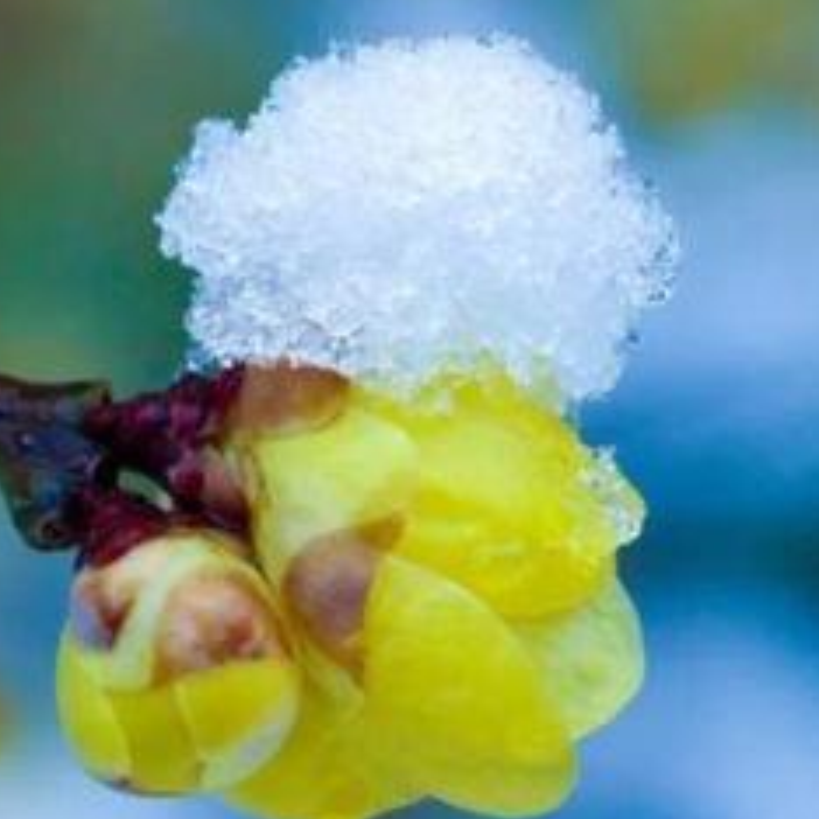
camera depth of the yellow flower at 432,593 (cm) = 14.6
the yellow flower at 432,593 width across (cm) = 1.5
